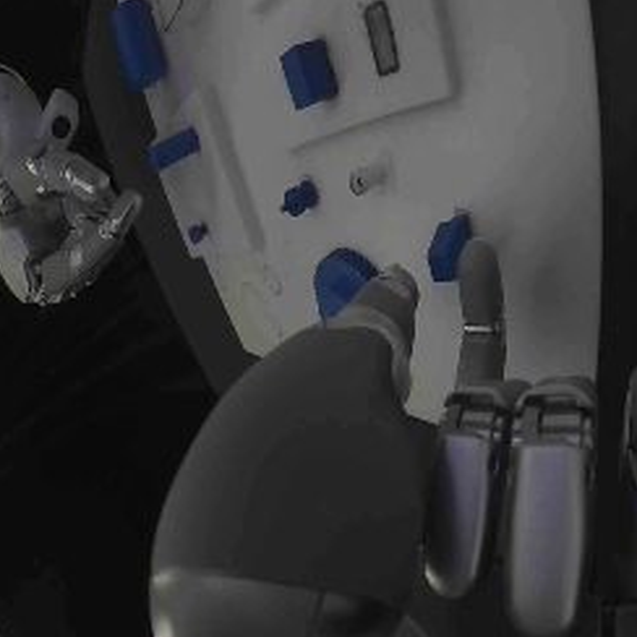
> Which of the spot at (369, 163) and the spot at (152, 121) is the camera farther from?
the spot at (152, 121)
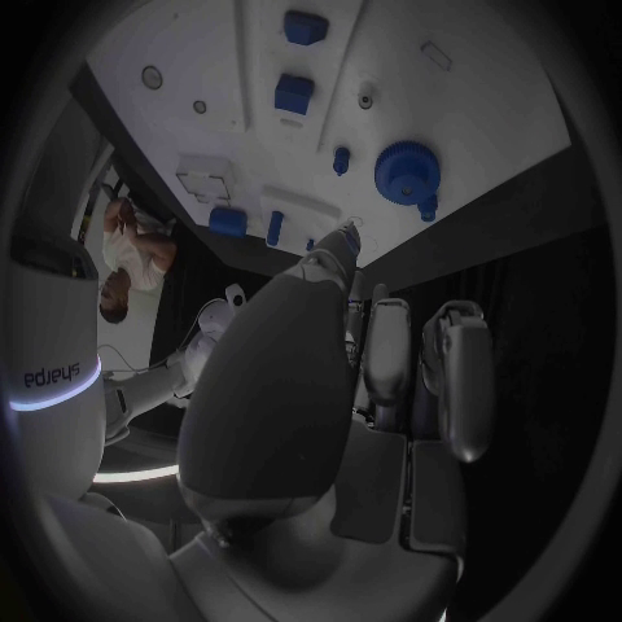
> Which of the spot at (296, 197) and the spot at (408, 257) is the camera farther from?
the spot at (408, 257)
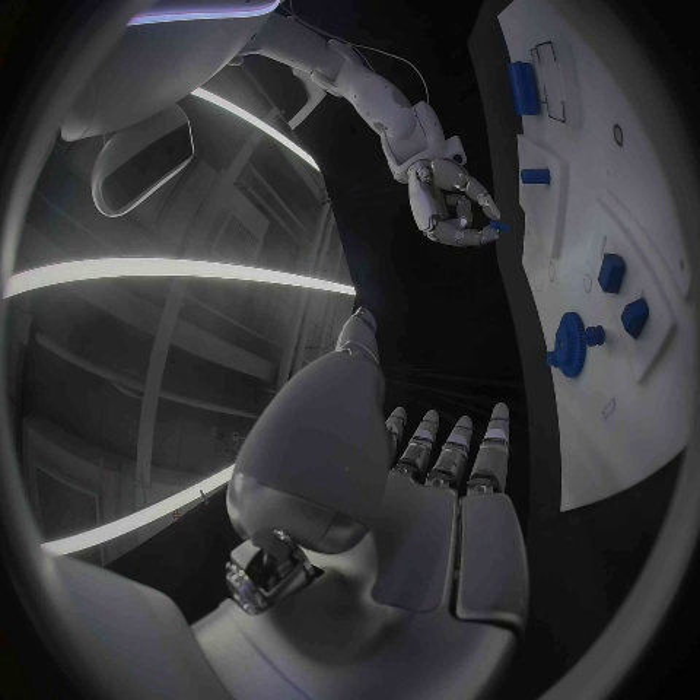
> Which of the spot at (206, 362) and the spot at (245, 343) is the camera farther from?
the spot at (245, 343)
